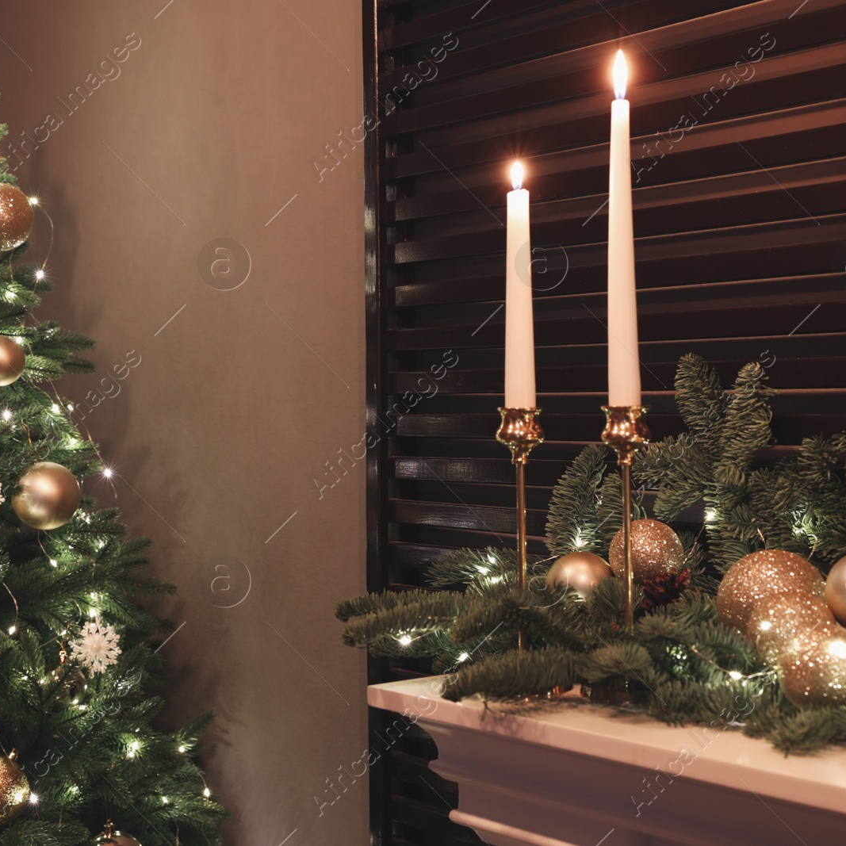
Could you estimate how far the gold candlestick holder at 520,449 is from the camera? I need it in mm.
Approximately 938 mm.

Set the gripper width for the cream colored candle at 621,255: how wide is it? I need it in mm.
Approximately 19 mm.

How long is the cream colored candle at 621,255? I need it in mm.
Approximately 266 mm.

